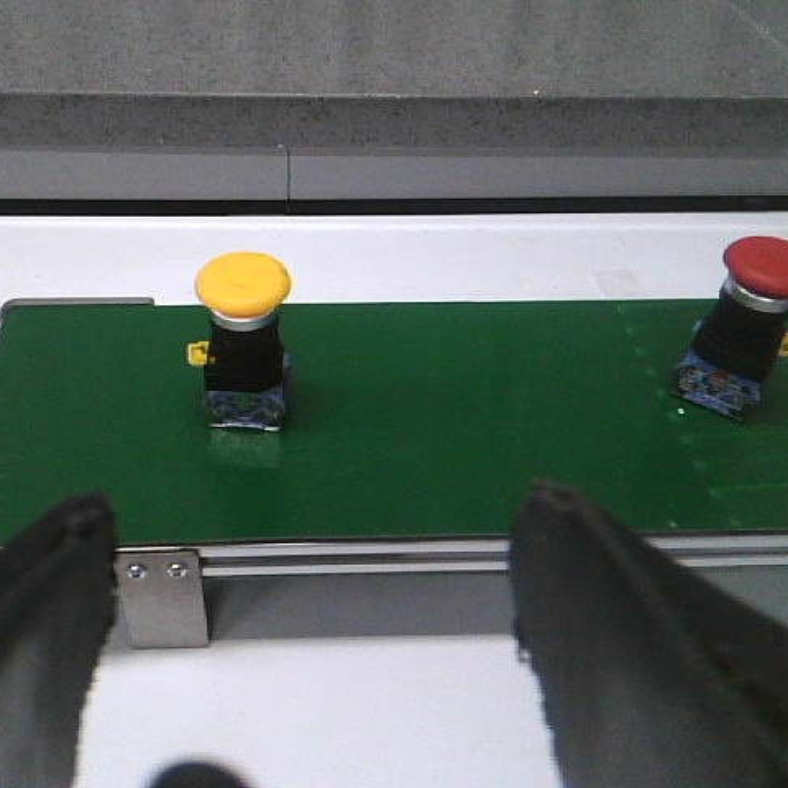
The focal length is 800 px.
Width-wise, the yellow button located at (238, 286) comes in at 37 mm.
